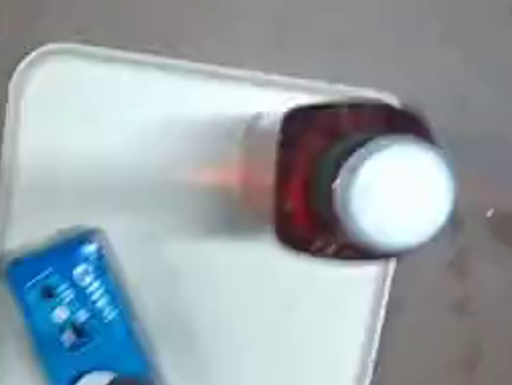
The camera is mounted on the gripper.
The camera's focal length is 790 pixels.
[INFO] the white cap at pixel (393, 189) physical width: 4.2 centimeters
